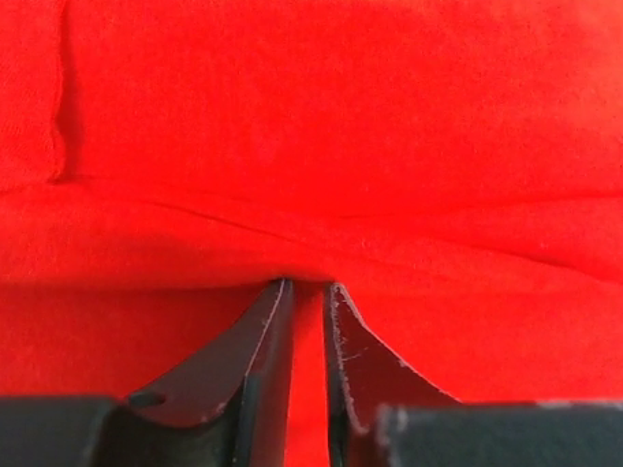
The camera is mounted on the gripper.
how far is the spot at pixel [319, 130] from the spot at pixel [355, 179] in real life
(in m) 0.019 meters
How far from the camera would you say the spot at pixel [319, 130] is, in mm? 149 millimeters
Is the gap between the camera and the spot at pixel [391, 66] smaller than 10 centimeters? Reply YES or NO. NO
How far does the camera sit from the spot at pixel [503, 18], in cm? 16.7 centimeters
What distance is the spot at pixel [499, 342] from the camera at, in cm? 20.6 centimeters
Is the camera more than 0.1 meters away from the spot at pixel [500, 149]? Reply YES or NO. YES
